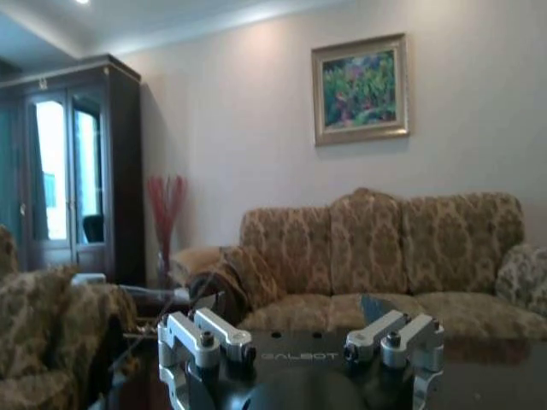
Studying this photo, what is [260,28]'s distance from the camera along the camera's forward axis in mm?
2533

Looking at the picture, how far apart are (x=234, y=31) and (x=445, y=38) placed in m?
1.800

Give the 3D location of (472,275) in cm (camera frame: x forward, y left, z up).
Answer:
(178.8, -127.6, -32.4)

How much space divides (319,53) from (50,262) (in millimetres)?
2804

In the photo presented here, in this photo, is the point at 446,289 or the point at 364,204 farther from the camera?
the point at 364,204

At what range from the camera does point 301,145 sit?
2.451 meters

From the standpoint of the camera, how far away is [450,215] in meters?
1.888

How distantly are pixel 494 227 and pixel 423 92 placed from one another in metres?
0.934

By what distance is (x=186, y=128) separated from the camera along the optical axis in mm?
2703

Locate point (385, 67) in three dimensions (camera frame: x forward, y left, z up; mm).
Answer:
(2270, -902, 874)

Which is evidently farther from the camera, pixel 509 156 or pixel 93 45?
pixel 93 45

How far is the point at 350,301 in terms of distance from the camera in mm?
1748

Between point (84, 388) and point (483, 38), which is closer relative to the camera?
point (84, 388)

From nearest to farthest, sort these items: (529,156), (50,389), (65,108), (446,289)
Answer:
(50,389) < (446,289) < (529,156) < (65,108)

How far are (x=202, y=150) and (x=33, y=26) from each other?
68.09 inches

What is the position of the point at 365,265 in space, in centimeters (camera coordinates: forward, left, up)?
(197.7, -63.7, -30.0)

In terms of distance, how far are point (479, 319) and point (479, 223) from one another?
0.688 meters

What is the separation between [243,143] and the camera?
2570mm

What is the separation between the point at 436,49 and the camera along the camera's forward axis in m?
2.200

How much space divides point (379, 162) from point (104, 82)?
2.440 metres

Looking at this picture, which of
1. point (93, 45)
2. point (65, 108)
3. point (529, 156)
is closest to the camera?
point (529, 156)

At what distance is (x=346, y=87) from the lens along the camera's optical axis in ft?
7.703

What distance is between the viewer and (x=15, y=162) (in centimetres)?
269.9
